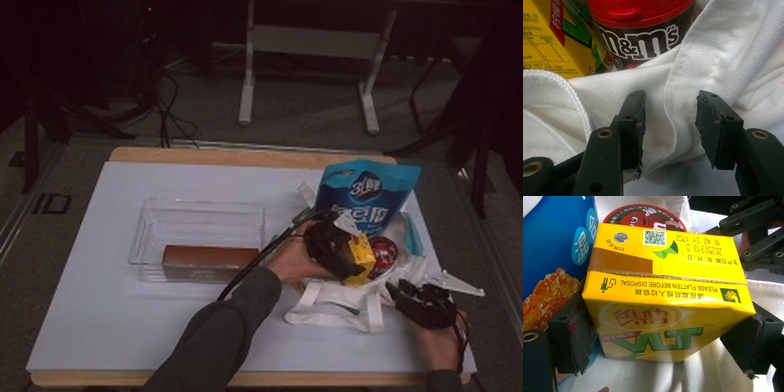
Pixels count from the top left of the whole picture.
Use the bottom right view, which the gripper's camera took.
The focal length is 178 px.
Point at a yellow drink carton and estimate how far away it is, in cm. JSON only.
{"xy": [664, 292], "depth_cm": 6.2}
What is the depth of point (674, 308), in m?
0.062
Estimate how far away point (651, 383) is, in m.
0.145
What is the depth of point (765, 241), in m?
0.145
